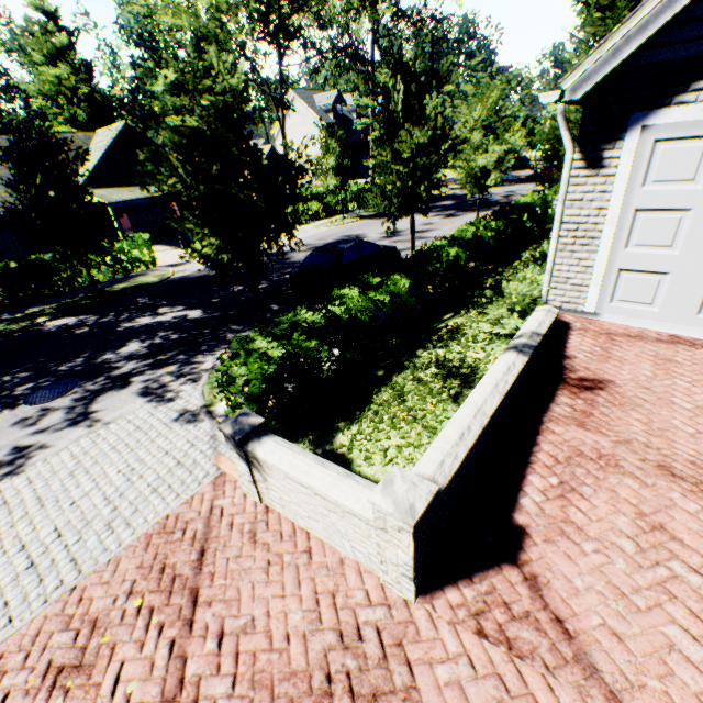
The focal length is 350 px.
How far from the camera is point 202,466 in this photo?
6.03 m

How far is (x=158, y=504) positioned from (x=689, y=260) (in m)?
8.84

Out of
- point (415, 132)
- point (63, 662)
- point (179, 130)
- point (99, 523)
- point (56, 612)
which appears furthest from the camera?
point (415, 132)

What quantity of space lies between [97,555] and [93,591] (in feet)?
1.91

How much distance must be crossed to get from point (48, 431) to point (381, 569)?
25.1 ft

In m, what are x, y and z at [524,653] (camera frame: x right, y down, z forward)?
(1.40, 2.44, 2.84)

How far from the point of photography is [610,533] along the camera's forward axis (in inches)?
133

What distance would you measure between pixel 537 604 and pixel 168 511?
4927mm

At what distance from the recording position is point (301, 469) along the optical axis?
154 inches

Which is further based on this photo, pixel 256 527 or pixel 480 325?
pixel 480 325

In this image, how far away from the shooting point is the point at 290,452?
4141 millimetres

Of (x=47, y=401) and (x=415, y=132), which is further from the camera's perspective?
(x=415, y=132)

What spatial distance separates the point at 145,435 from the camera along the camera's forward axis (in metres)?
6.85

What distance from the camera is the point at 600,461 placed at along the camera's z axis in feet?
13.2

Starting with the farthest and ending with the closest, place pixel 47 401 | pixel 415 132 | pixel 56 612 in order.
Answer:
pixel 415 132, pixel 47 401, pixel 56 612

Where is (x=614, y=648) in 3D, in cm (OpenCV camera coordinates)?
(201, 228, 269)

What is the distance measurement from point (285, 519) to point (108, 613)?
2152 mm

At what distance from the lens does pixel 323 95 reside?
46156 mm

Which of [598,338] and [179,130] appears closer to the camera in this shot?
[598,338]

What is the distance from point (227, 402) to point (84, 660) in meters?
3.51

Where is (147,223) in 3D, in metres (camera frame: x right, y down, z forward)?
(-15.82, -9.94, 27.30)

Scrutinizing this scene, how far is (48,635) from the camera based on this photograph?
3.94 m

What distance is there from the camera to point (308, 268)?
11758 mm
